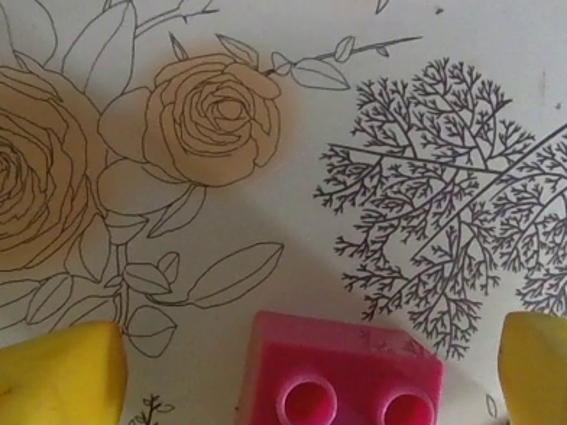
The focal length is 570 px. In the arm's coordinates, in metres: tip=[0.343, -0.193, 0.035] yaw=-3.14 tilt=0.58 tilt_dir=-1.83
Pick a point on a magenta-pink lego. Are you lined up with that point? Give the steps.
Magenta-pink lego: pixel (340, 406)
Going straight down, the gripper lands at: (312, 345)
Error right in the image ≈ 0.004 m
Error up in the image ≈ -0.009 m
Image right, in the arm's axes = (cos(yaw), sin(yaw)) = (cos(-3.14), sin(-3.14)) = (-1.000, -0.002)
Image up, in the arm's axes = (-sin(yaw), cos(yaw)) = (0.002, -1.000)
Move = error right × image right + error up × image up = 0.004 × (-1.000, -0.002) + (-0.009) × (0.002, -1.000) = (-0.004, 0.009) m
New position = tip + move = (0.343, -0.193) + (-0.004, 0.009) = (0.339, -0.184) m
Distance to move = √((-0.004)² + 0.009²) = 0.010 m
Lined up (within 0.02 m)? 0.010 < 0.02, so yes
